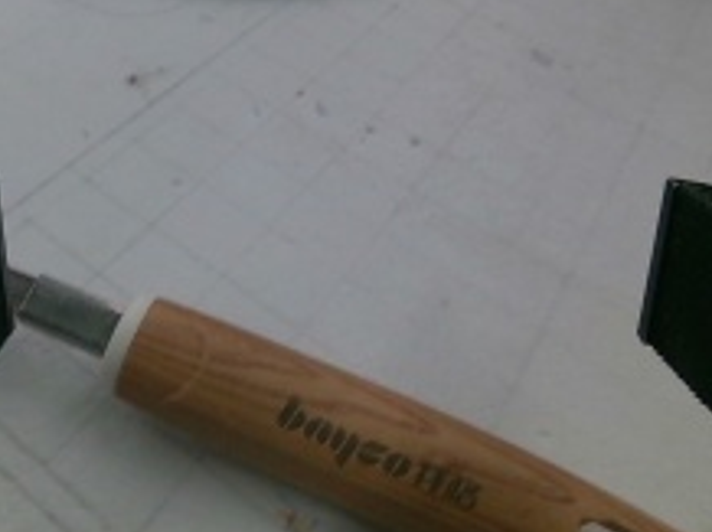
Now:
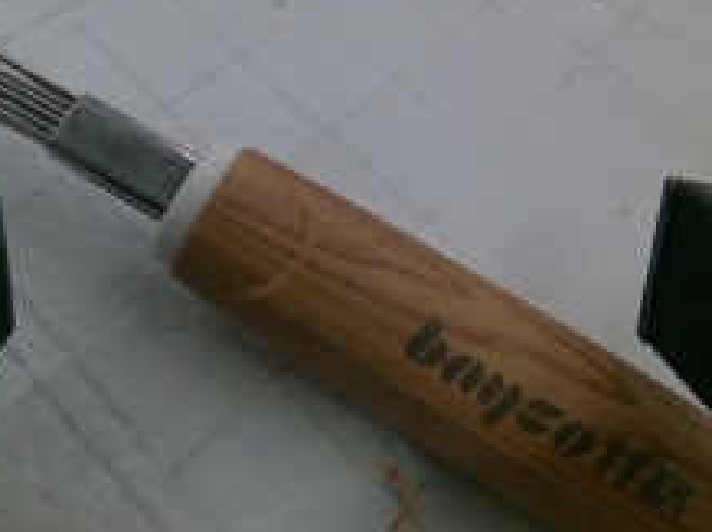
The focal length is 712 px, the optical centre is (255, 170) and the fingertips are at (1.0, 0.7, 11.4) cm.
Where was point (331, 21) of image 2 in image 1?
[217, 190]
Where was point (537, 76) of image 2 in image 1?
[373, 210]
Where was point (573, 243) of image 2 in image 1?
[407, 330]
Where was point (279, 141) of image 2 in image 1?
[186, 287]
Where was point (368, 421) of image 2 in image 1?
[270, 483]
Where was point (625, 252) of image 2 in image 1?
[446, 332]
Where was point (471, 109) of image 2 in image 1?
[326, 241]
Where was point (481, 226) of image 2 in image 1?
[340, 328]
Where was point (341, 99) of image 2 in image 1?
[229, 248]
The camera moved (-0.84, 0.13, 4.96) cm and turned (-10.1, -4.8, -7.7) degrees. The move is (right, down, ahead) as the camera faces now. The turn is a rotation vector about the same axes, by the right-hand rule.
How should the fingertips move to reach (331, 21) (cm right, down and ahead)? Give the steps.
Match in image 1: (217, 190)
Lens distortion: small
Without the rotation = (217, 190) rotated by (10.1, 4.8, 7.7) degrees = (283, 63)
Shift in x = 283 - 331 = -48 px
Pixels from centre = 283 - 255 = 28 px
Depth = (focal length * move right - pixels from centre * move ahead) / shift = (712 * (-0.84) - 28 * 4.96) / (-48) = (-598.08 - 138.88) / (-48) = -736.96 / (-48) = 15.4 cm
Right of the camera = (x - centre x) * depth / focal length = (331 - 255) * 15.4 / 712 = 1.6 cm
Down from the camera = (y - centre y) * depth / focal length = (21 - 170) * 15.4 / 712 = -3.2 cm
Offset = (right, down, depth) - fingertips = (1.6, -3.2, 15.4) - (1.0, 0.7, 11.4) = (0.6, -3.9, 4.0) cm
Between the fingers? no
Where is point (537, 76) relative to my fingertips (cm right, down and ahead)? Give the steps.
Match in image 1: (373, 210)
Lens distortion: small
Without the rotation = (373, 210) rotated by (10.1, 4.8, 7.7) degrees = (438, 104)
Shift in x = 438 - 537 = -99 px
Pixels from centre = 438 - 255 = 183 px
Depth = (focal length * move right - pixels from centre * move ahead) / shift = (712 * (-0.84) - 183 * 4.96) / (-99) = (-598.08 - 907.68) / (-99) = -1505.76 / (-99) = 15.2 cm
Right of the camera = (x - centre x) * depth / focal length = (537 - 255) * 15.2 / 712 = 6.0 cm
Down from the camera = (y - centre y) * depth / focal length = (76 - 170) * 15.2 / 712 = -2.0 cm
Offset = (right, down, depth) - fingertips = (6.0, -2.0, 15.2) - (1.0, 0.7, 11.4) = (5.0, -2.7, 3.8) cm
Between the fingers? no
